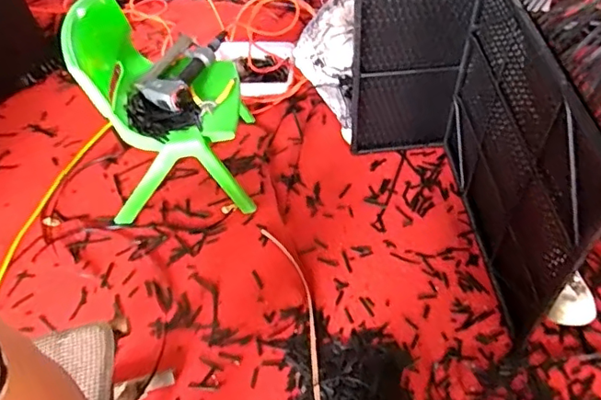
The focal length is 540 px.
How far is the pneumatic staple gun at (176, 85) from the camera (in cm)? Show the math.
Endpoints: (223, 32), (170, 112)
Real size ≈ 24.6 cm
Size in the image = √((223 − 170)² + (112 − 32)²) = 96 px
Depth = focal length × real size ÷ size in the image = 540 × 24.6 ÷ 96 = 138.4 cm
